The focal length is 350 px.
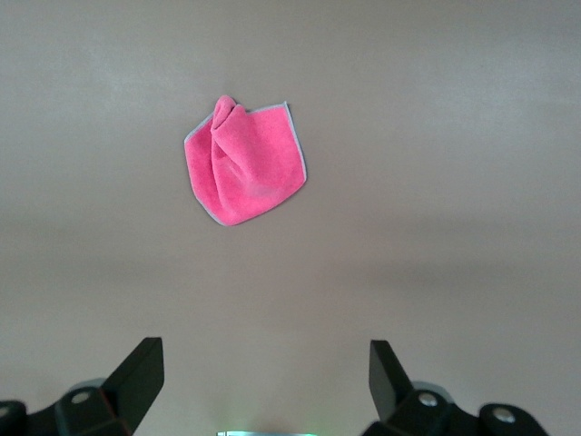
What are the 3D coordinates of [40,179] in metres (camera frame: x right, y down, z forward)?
(-0.409, -0.065, 0.563)

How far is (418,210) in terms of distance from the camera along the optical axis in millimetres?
575

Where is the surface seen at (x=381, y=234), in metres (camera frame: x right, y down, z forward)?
(0.148, 0.026, 0.584)

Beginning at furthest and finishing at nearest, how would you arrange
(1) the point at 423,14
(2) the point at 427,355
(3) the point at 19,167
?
1. (2) the point at 427,355
2. (3) the point at 19,167
3. (1) the point at 423,14

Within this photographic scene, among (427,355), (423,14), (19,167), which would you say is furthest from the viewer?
(427,355)

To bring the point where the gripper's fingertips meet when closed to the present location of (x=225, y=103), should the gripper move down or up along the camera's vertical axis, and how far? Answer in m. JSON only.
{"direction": "up", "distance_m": 0.230}

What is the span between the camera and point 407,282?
60.4 cm

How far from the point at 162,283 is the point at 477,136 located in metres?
0.572

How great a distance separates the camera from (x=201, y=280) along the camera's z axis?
23.78 inches

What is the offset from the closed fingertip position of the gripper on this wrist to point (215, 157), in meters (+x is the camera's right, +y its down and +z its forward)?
(-0.107, -0.154, 0.374)

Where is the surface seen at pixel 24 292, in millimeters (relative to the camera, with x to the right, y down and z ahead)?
(-471, 129, 609)

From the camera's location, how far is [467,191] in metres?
0.568

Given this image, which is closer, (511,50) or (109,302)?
(511,50)

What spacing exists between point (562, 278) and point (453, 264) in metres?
0.196

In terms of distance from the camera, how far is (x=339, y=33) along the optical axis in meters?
0.515

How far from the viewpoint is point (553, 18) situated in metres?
0.508

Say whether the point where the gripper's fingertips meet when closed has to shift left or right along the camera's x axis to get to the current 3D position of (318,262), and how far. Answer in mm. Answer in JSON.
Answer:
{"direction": "right", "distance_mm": 54}

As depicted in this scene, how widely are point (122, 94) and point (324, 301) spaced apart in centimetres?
46.6

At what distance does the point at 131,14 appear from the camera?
1.664 ft

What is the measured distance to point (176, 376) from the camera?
649 millimetres

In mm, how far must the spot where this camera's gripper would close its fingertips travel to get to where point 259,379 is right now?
543

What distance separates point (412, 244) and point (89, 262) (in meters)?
0.549

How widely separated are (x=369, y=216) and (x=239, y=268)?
0.234 metres

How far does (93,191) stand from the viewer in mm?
568

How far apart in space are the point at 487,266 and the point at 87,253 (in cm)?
68.2

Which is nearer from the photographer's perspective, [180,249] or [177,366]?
[180,249]

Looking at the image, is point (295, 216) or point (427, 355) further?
point (427, 355)
